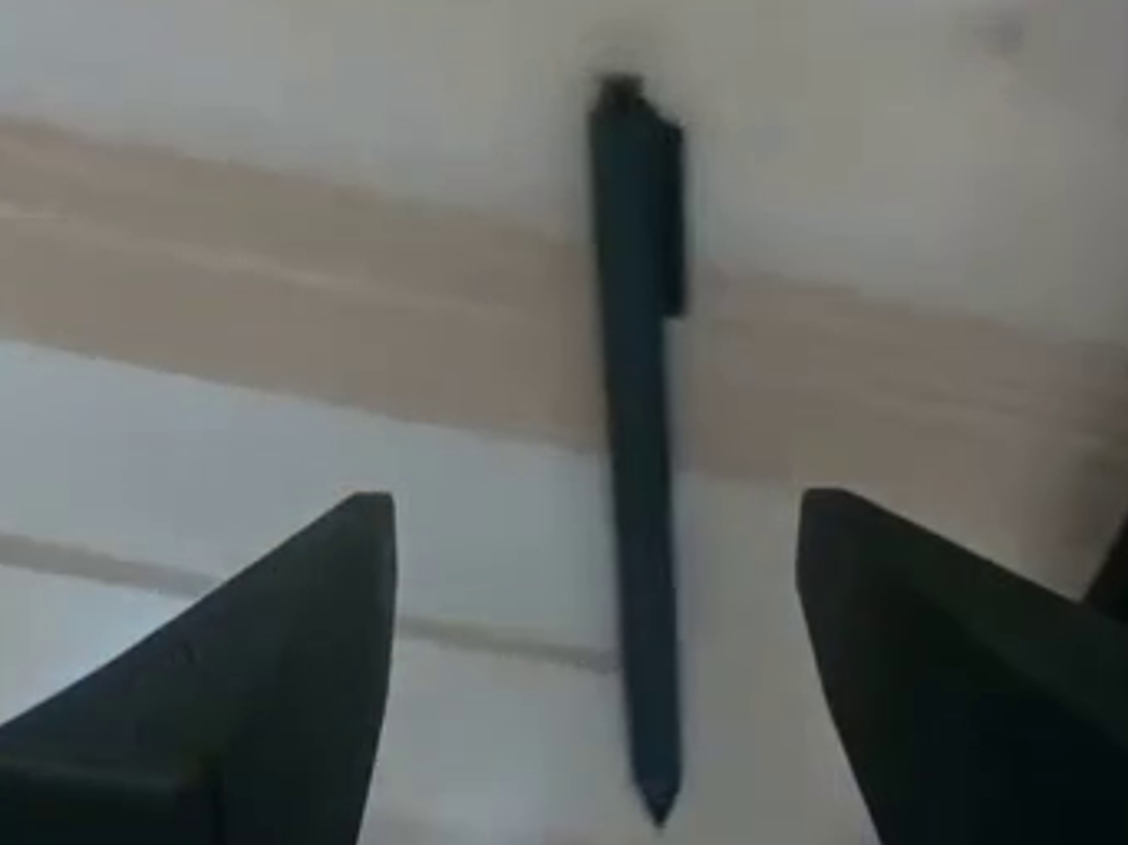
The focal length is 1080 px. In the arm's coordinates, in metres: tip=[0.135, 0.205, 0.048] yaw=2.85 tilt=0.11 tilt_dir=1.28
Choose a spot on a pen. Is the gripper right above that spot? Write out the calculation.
Pen: at (638, 434)
Spot straight below the gripper: (564, 283)
Offset right in the image ≈ 0.013 m
Offset up in the image ≈ -0.024 m
Image right, in the arm's axes = (cos(yaw), sin(yaw)) = (cos(2.85), sin(2.85)) = (-0.958, 0.287)
Image up, in the arm's axes = (-sin(yaw), cos(yaw)) = (-0.287, -0.958)
Move = offset right · image right + offset up · image up = 0.013 · (-0.958, 0.287) + (-0.024) · (-0.287, -0.958) = (-0.006, 0.027) m
Target = tip + move = (0.135, 0.205) + (-0.006, 0.027) = (0.129, 0.232) m
Distance to move = √((-0.006)² + 0.027²) = 0.028 m
Lined up (within 0.02 m)? 0.028 ≥ 0.02, so no
